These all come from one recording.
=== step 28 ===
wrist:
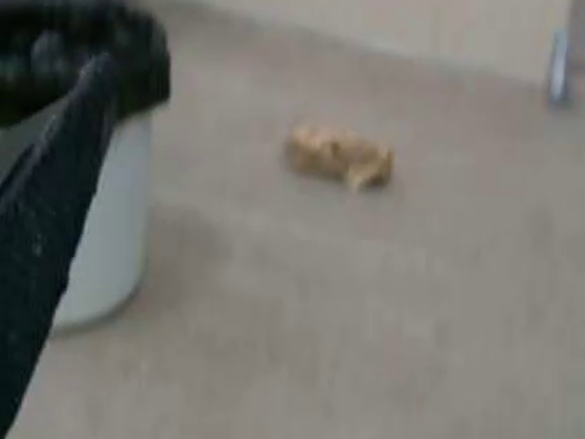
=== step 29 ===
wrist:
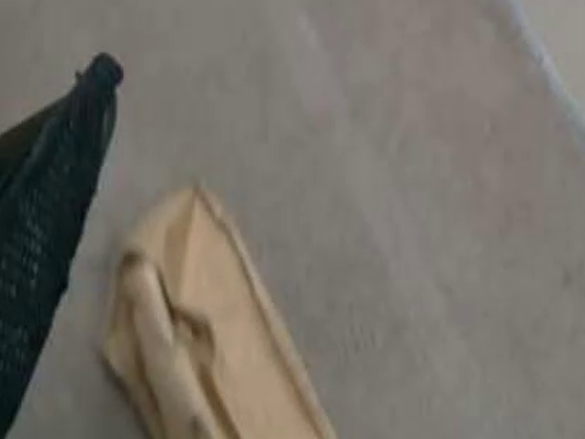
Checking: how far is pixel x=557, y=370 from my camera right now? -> About 501 mm
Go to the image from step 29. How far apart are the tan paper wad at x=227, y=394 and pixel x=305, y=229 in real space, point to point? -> About 146 mm
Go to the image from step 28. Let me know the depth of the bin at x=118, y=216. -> About 853 mm
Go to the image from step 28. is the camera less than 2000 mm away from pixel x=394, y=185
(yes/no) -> Yes
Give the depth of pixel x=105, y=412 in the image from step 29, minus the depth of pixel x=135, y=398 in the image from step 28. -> -496 mm
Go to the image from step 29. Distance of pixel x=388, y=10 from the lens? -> About 574 mm
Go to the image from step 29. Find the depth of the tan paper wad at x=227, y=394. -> About 280 mm
